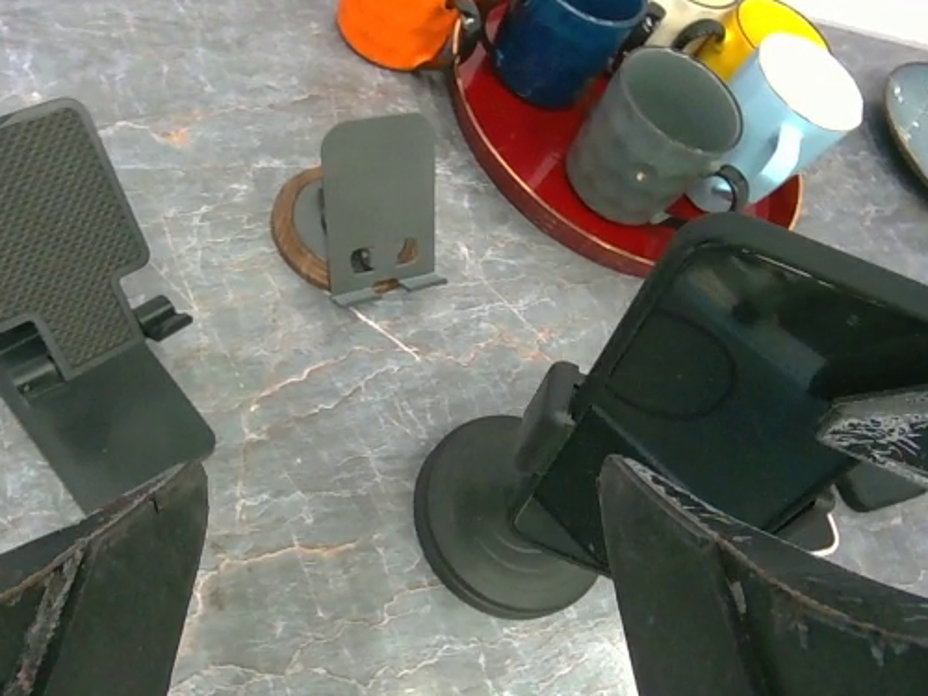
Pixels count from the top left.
1. What gripper opening do I need for the phone stand located at 353,219? (Unit: inches)
3.8 inches
